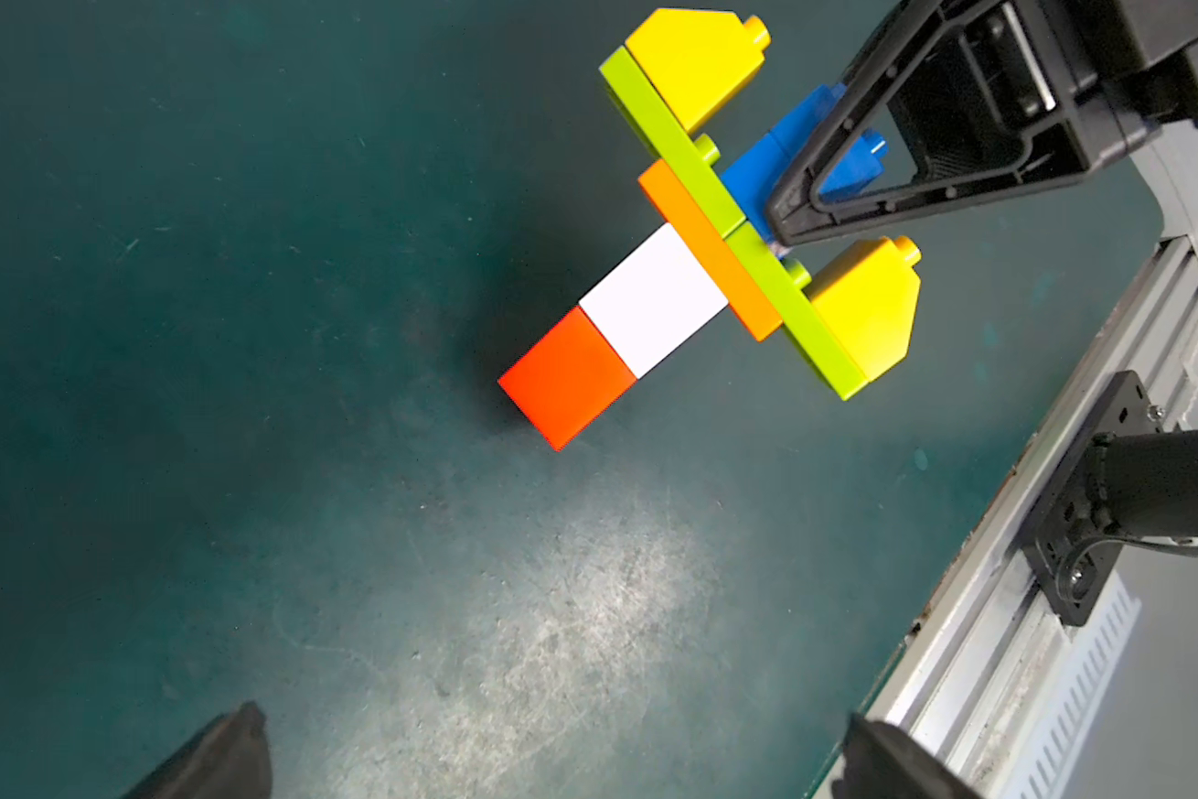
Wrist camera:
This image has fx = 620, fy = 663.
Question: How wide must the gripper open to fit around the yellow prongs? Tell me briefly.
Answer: 3.1 cm wide.

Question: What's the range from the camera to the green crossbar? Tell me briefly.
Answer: 18.1 cm from the camera.

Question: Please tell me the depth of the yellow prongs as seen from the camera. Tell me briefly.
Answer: 17.9 cm, roughly.

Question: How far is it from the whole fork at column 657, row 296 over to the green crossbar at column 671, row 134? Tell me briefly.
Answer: About 4.5 cm apart.

